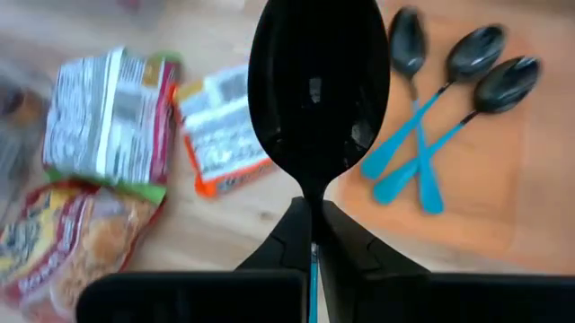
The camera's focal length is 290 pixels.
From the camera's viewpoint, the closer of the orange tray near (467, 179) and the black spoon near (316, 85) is the black spoon.
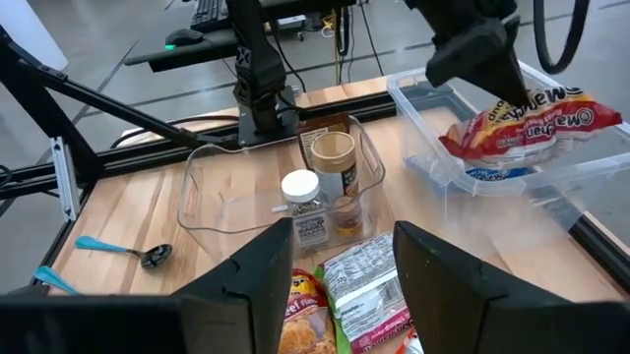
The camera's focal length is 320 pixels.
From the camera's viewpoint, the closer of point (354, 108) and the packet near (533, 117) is the packet near (533, 117).
